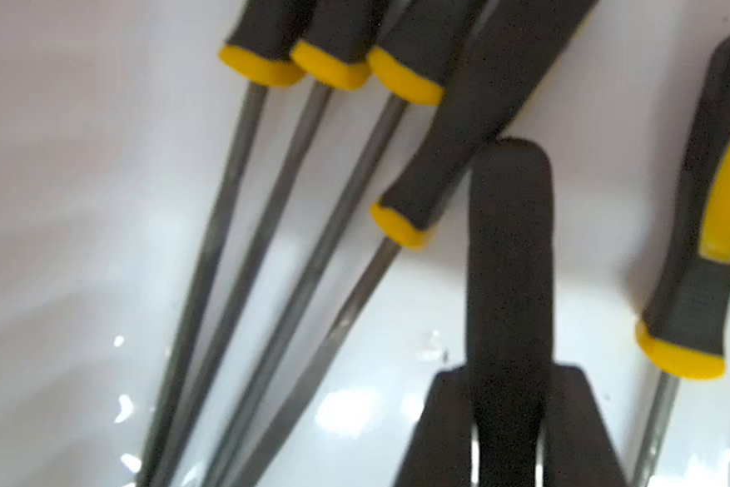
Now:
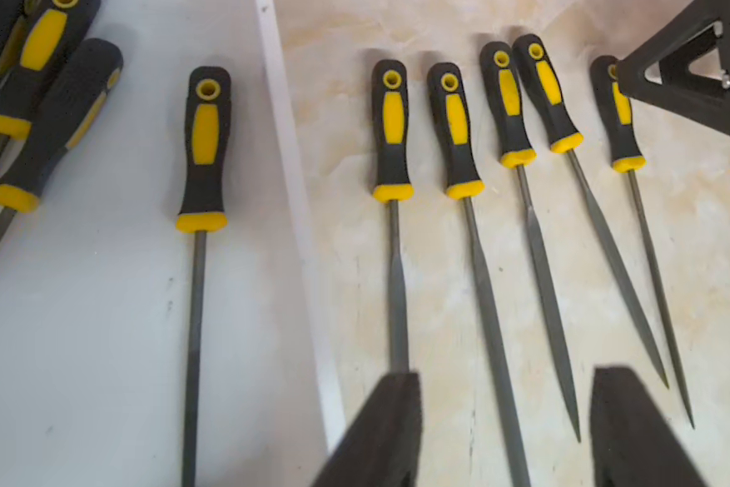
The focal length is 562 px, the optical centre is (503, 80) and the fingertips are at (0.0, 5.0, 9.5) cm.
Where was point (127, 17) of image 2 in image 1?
out of view
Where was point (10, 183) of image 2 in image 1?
[397, 206]
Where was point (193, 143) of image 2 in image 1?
[704, 214]
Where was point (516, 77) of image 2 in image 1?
out of view
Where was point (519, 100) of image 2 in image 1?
out of view
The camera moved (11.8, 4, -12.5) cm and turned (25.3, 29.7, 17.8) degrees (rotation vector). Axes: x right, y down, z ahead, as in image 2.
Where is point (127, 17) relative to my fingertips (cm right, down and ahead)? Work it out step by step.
Match in image 1: out of view, so can't triangulate
Depth by eye ~ 23.9 cm
Right of the camera ~ -16.1 cm
Down from the camera ~ -2.5 cm
From the fingertips = (right, down, depth) - fingertips = (-16.1, -2.5, 23.9) - (0.0, 5.0, 9.5) = (-16.1, -7.5, 14.4) cm
Is that point where the fingertips would close? no
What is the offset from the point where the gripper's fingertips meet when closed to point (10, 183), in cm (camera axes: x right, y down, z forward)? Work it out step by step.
Match in image 1: (397, 206)
Lens distortion: small
Corrected for the turn = (397, 206) rotated by (-25.3, -29.7, -17.8) degrees = (63, 734)
Disparity in y = 734 - 183 = 551 px
Pixels from centre = 734 - 80 = 654 px
Depth = (focal length * move down - pixels from centre * move ahead) / disparity = (562 * 4 - 654 * (-12.5)) / 551 = (2248 - (-8175)) / 551 = 10423 / 551 = 18.9 cm
Right of the camera ~ -16.7 cm
Down from the camera ~ 3.3 cm
From the fingertips = (right, down, depth) - fingertips = (-16.7, 3.3, 18.9) - (0.0, 5.0, 9.5) = (-16.7, -1.7, 9.4) cm
Is that point where the fingertips would close? no
